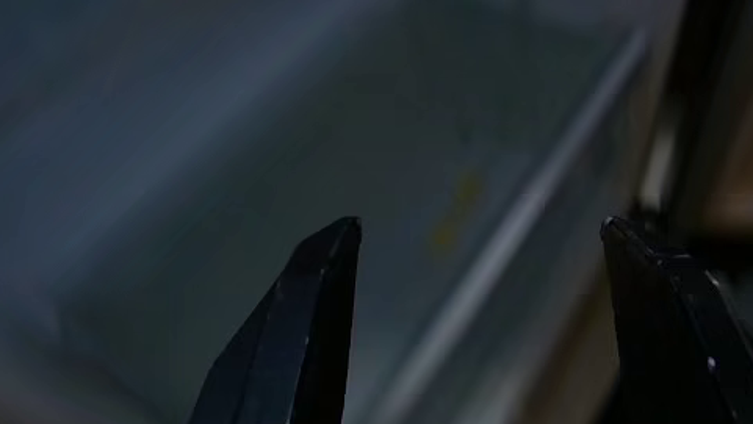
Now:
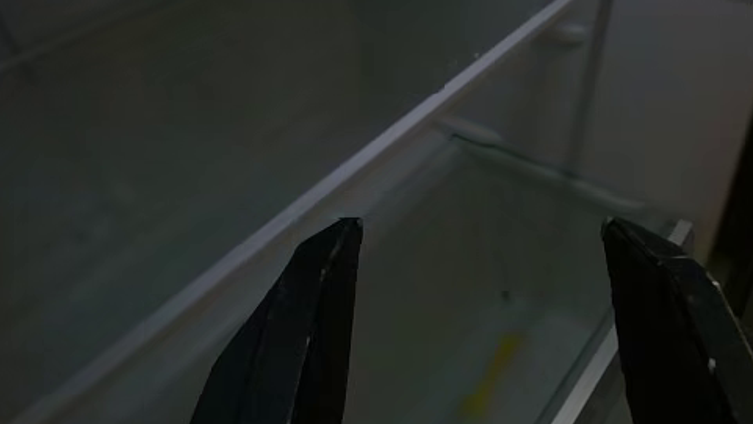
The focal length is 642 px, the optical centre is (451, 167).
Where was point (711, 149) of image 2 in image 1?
out of view
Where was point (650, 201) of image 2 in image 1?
[607, 18]
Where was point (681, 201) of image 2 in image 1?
[639, 15]
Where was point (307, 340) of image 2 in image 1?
on the gripper
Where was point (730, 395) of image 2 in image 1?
on the gripper
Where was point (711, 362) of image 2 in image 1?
on the gripper
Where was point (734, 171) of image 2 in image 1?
out of view
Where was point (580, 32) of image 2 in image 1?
out of view
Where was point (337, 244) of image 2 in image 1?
on the gripper
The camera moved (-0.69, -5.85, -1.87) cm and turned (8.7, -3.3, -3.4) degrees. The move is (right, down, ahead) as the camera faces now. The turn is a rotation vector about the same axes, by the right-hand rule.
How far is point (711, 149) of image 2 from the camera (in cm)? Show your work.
In image 1: out of view, so can't triangulate
Estimated depth ≈ 46.4 cm
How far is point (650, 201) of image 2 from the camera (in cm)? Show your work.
In image 1: (607, 18)
Lens distortion: small
Corrected for the turn = (607, 18) rotated by (-8.7, 3.3, 3.4) degrees = (649, 127)
Parallax in y = 127 − 201 = -74 px
Pixels from centre = 127 − 167 = -40 px
Depth = (focal length × move down − pixels from centre × move ahead) / parallax = (642 × (-5.85) − (-40) × (-1.87)) / (-74) = (-3755.7 − 74.8) / (-74) = -3830.5 / (-74) = 51.8 cm
